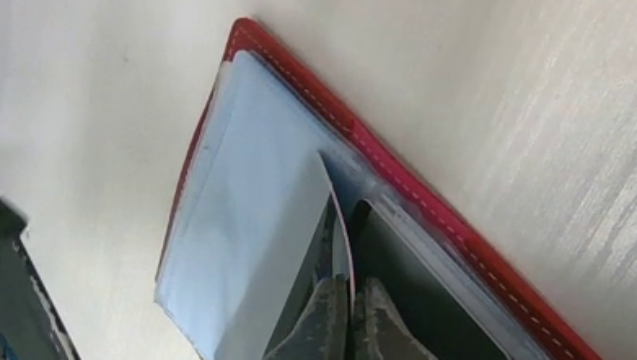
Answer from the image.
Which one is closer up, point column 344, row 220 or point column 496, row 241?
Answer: Point column 496, row 241
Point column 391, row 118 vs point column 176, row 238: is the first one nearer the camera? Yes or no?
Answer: Yes
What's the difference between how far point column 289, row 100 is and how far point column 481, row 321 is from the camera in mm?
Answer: 50 millimeters
